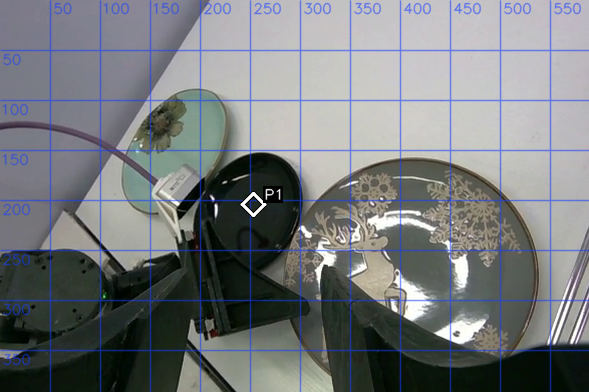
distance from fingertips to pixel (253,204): 32.1 centimeters
